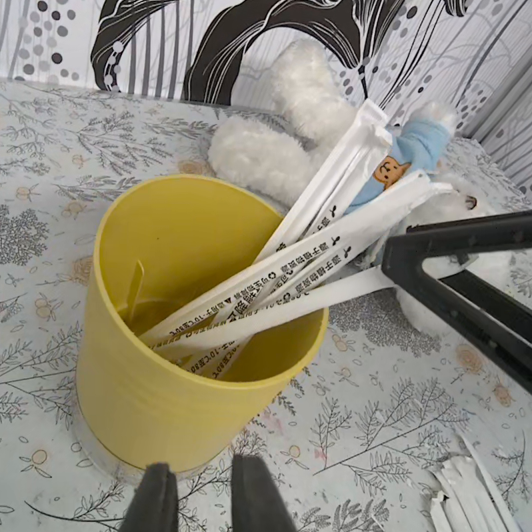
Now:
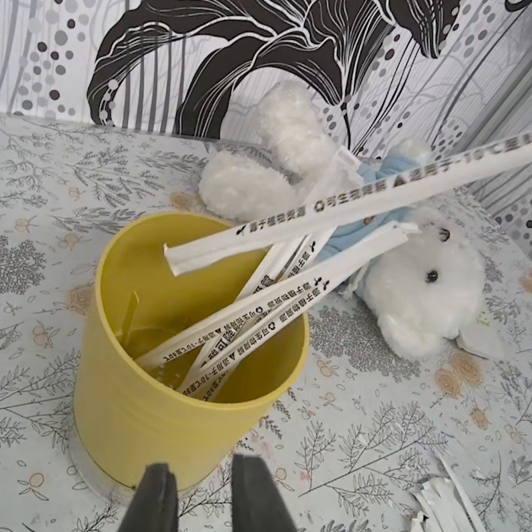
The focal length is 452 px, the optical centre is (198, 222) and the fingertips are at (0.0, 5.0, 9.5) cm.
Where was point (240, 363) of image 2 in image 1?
[252, 338]
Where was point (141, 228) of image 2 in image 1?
[145, 191]
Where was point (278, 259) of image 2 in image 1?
[295, 224]
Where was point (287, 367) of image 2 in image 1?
[304, 342]
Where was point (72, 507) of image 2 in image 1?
[76, 485]
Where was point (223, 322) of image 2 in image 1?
[234, 290]
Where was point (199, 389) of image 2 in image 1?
[208, 365]
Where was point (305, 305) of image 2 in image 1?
[323, 274]
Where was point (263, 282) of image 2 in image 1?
[278, 249]
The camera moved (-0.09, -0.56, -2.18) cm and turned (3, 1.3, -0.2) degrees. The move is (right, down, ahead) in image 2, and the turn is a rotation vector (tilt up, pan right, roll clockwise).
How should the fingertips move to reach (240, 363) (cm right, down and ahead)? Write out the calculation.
Same point in image 1: (252, 338)
Lens distortion: small
With the camera's turn undone = (252, 338) rotated by (-3, -1.3, 0.2) degrees = (242, 363)
Disparity in x = 242 - 240 = 2 px, too small to triangulate
Depth ≈ 28.5 cm
Right of the camera ≈ 2.6 cm
Down from the camera ≈ 8.3 cm
Offset = (right, down, depth) - fingertips = (2.6, 8.3, 28.5) - (0.0, 5.0, 9.5) = (2.6, 3.3, 19.0) cm
If I closed now, would that point be between the fingertips? no
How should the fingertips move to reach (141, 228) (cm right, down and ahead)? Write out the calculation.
Same point in image 1: (145, 191)
Lens distortion: small, but non-square pixels can throw off triangulation
Depth ≈ 25.3 cm
Right of the camera = (x - centre x) * depth / focal length = (141 - 198) * 25.3 / 452 = -3.2 cm
Down from the camera = (y - centre y) * depth / focal length = (228 - 222) * 25.3 / 452 = 0.3 cm
Offset = (right, down, depth) - fingertips = (-3.2, 0.3, 25.3) - (0.0, 5.0, 9.5) = (-3.2, -4.7, 15.8) cm
If I closed now, would that point be between the fingertips? no
